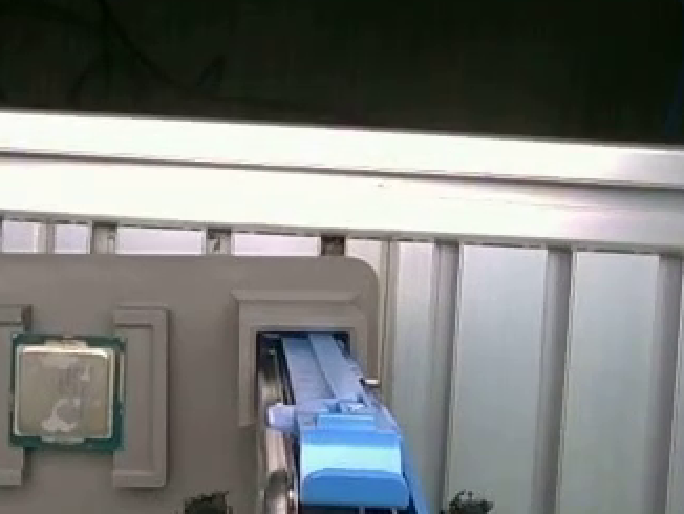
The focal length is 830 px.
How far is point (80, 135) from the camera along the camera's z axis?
0.904ft

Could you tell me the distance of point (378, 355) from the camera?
0.294 m

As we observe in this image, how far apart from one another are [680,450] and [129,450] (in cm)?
19.2

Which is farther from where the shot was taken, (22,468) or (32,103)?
(32,103)

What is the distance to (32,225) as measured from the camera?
0.276 m

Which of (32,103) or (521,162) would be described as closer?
(521,162)

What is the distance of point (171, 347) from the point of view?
0.277m

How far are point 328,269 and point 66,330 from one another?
0.090 meters

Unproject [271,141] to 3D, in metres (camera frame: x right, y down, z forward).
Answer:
(-0.024, -0.040, 0.284)

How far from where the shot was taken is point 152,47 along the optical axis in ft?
3.480

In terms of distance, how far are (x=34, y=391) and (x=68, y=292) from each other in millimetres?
34

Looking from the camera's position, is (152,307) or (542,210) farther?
(542,210)

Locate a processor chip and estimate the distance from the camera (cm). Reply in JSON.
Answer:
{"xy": [68, 389], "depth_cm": 26.3}

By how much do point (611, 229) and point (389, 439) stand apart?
0.185 meters

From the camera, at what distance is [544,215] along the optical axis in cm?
29.6

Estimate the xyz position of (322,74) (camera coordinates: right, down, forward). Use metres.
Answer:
(-0.027, -0.241, 1.088)

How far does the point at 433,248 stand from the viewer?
11.52 inches

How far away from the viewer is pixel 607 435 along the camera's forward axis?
0.304 m
